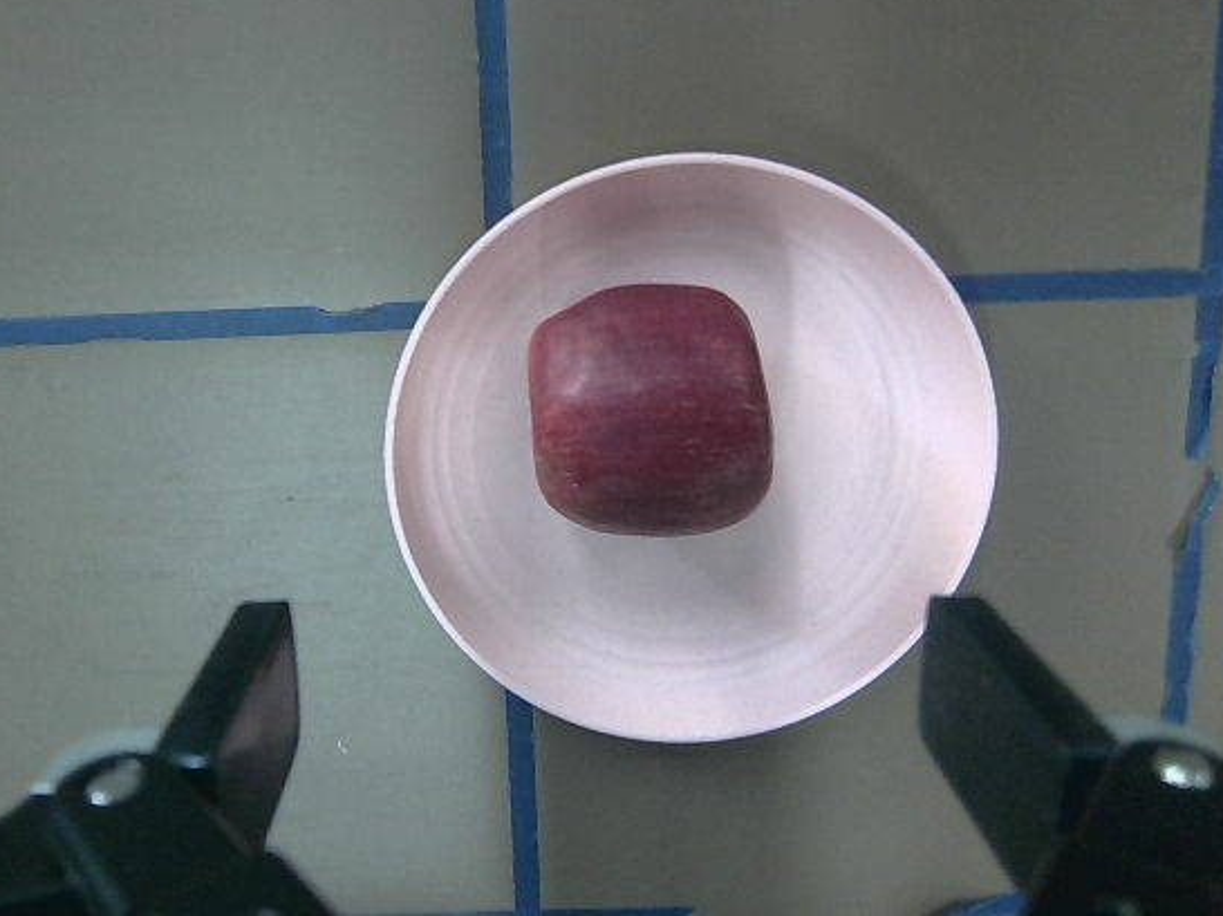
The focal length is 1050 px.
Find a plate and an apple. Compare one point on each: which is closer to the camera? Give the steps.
Plate: at (724, 634), depth ≈ 37.0 cm
Apple: at (643, 372), depth ≈ 28.1 cm
Compare the depths: 28.1 < 37.0
Closer: apple
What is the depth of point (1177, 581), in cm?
37.5
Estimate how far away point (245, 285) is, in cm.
35.8
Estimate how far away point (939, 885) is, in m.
0.40
